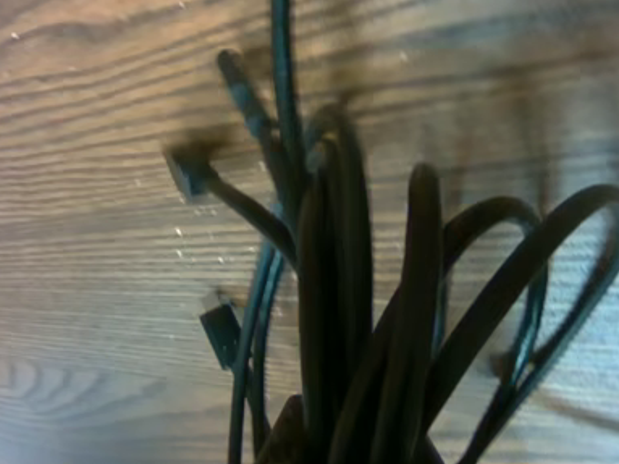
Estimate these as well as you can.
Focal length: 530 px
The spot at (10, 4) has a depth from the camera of 189 mm.
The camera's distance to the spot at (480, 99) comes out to 122 mm.
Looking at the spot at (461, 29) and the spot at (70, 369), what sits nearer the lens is the spot at (461, 29).
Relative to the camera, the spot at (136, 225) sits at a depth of 214 mm.
